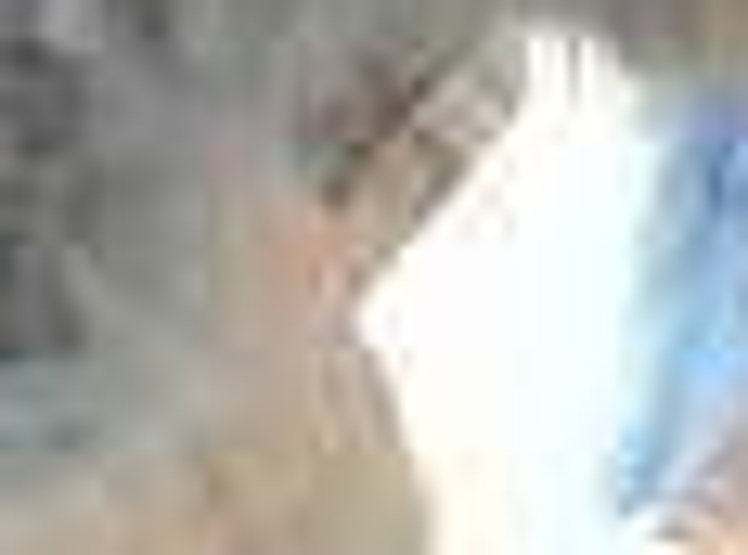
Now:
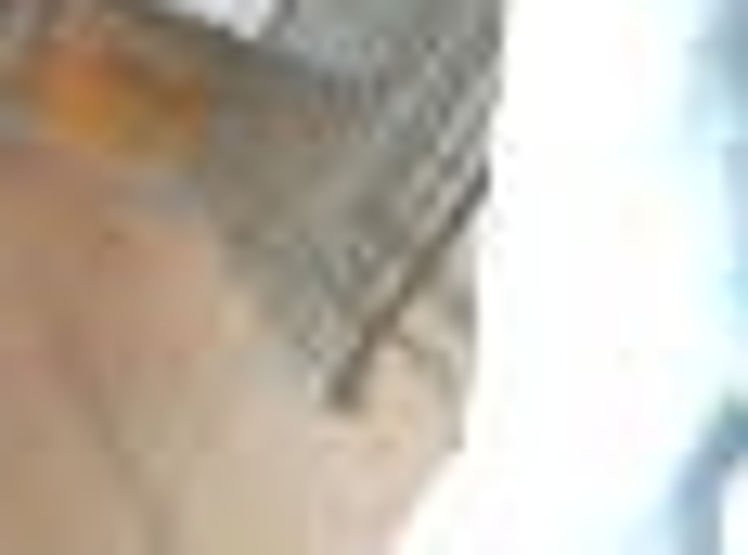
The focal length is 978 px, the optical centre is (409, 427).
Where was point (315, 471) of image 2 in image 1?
[270, 279]
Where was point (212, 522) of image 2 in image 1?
[168, 323]
